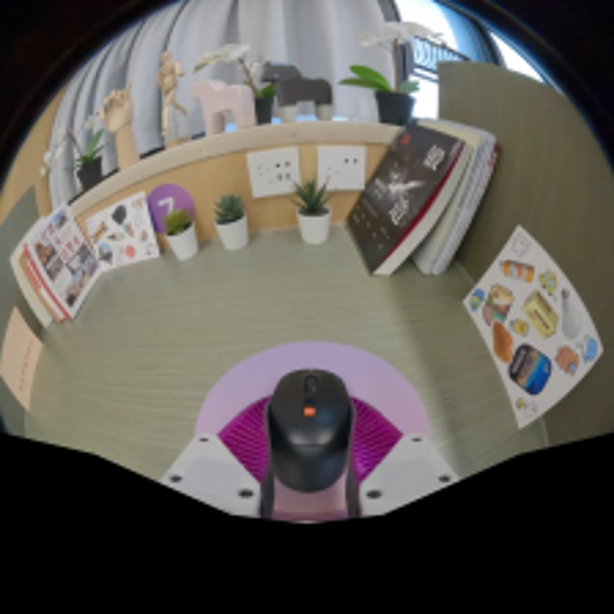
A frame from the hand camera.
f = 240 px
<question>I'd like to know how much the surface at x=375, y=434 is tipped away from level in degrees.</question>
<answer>43</answer>
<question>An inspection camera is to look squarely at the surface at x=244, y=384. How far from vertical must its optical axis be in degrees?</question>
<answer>1</answer>
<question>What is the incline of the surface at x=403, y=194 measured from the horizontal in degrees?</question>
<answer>64</answer>
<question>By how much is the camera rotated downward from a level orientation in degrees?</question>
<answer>47</answer>
